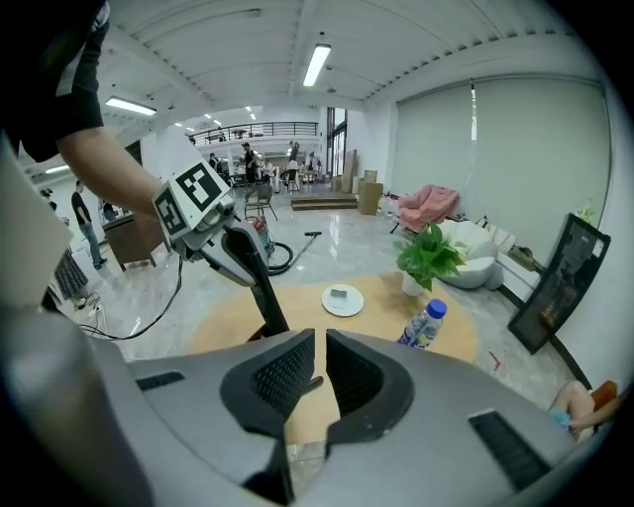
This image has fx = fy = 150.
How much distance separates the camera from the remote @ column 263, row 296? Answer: Roughly 24.6 centimeters.
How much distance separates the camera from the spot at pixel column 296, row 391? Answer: Roughly 7.4 centimeters.
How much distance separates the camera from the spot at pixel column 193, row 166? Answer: Roughly 13.5 centimeters.
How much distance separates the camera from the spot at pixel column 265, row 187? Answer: Roughly 244.4 centimeters.
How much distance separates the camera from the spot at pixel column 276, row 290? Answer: Roughly 57.2 centimeters.
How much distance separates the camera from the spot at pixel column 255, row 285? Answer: Roughly 23.1 centimeters.
